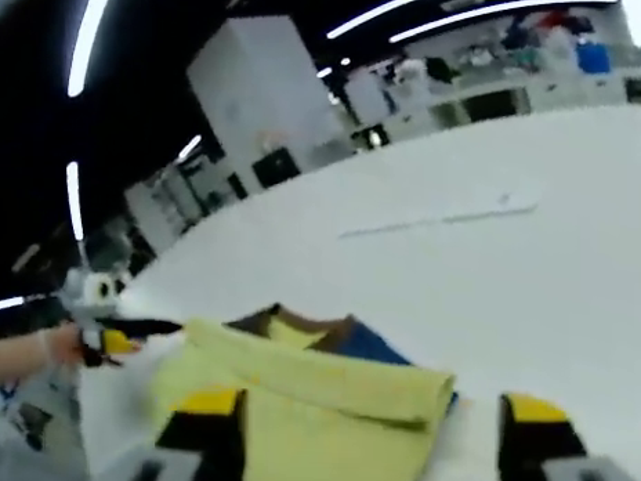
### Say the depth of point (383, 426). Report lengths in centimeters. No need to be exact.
about 15 cm

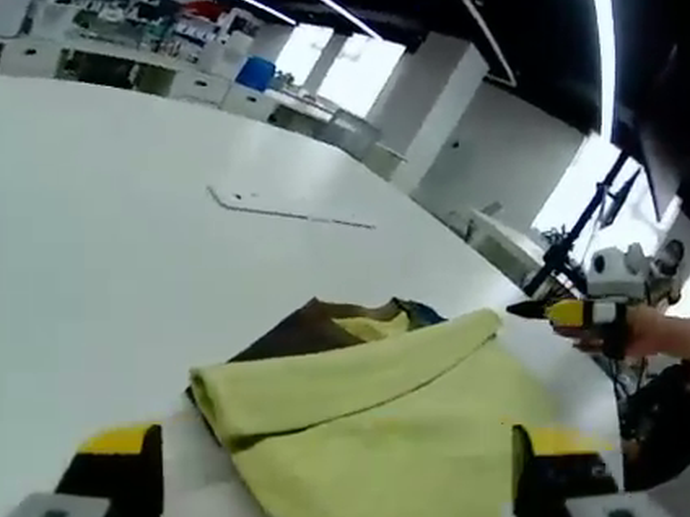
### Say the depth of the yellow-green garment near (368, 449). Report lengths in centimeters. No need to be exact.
about 18 cm

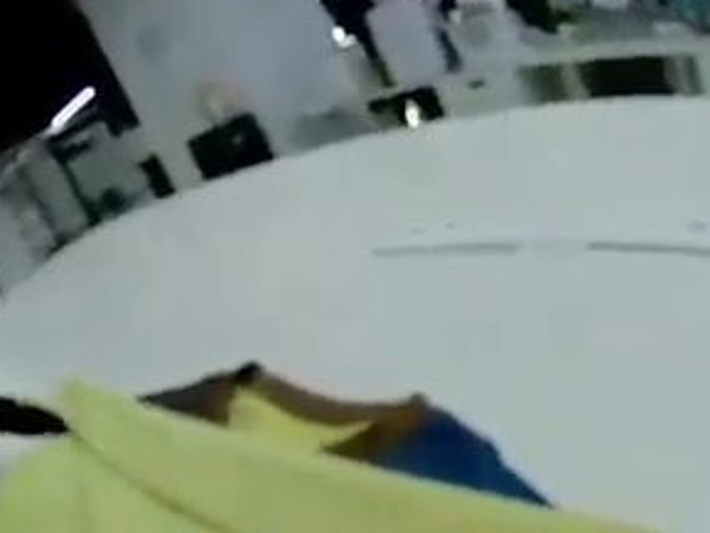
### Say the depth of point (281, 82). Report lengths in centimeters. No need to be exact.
about 279 cm

